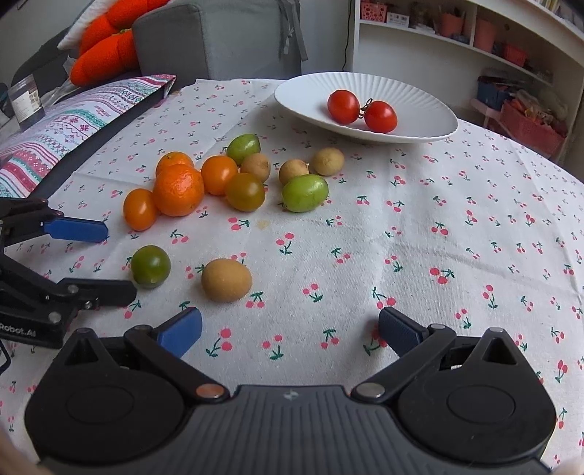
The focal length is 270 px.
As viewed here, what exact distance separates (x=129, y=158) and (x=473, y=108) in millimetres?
1482

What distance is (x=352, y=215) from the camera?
200 millimetres

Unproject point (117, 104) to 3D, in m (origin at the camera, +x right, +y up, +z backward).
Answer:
(-0.288, 0.241, -0.338)

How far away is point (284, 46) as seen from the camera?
0.687 metres

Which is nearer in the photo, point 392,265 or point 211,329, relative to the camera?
point 211,329

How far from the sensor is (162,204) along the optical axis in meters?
0.188

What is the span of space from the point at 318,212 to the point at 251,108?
236 mm

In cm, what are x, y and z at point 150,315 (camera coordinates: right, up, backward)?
(-8.8, -4.2, -15.1)

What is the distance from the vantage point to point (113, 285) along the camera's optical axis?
0.140 metres

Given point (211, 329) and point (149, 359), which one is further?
point (211, 329)

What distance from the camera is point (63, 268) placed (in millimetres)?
175

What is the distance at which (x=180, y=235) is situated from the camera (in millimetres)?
194

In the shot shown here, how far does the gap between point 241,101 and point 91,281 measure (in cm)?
34.5

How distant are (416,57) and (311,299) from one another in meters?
1.342

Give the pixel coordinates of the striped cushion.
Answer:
[69,128]

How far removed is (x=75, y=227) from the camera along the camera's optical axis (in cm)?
16.4

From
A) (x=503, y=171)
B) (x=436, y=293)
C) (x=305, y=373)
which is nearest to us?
(x=305, y=373)

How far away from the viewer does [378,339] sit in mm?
138
